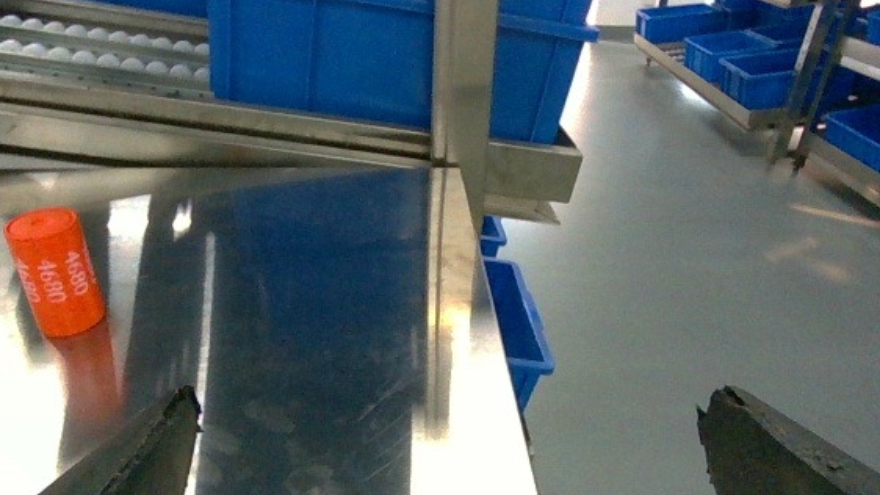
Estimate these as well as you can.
Q1. distance gripper fingertips→the orange round capacitor at (46, 242)?
A1. 401 mm in a straight line.

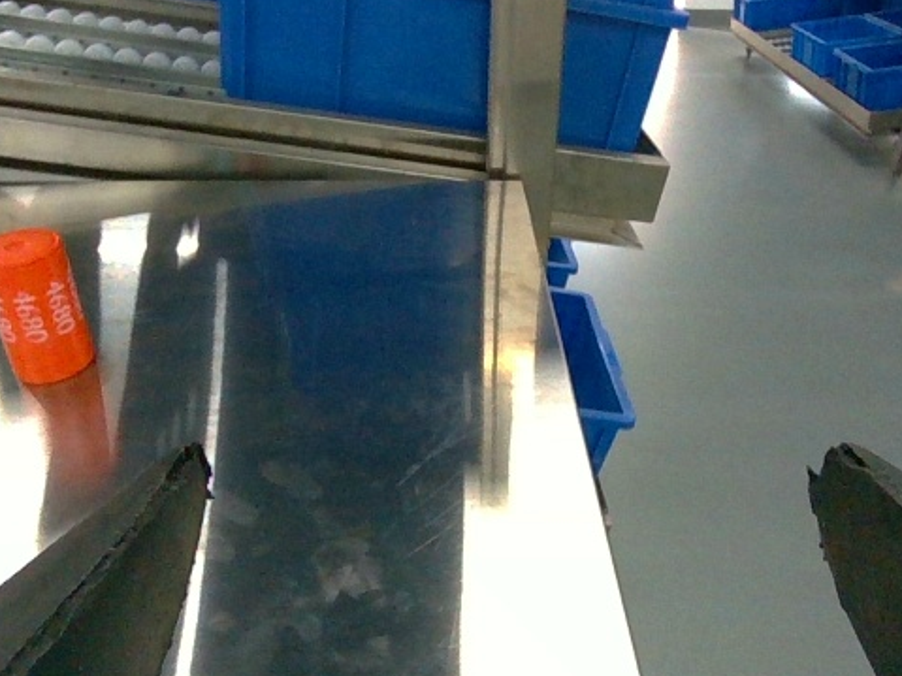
Q2. distance gripper fingertips→the orange round capacitor at (21, 266)?
A2. 400 mm in a straight line.

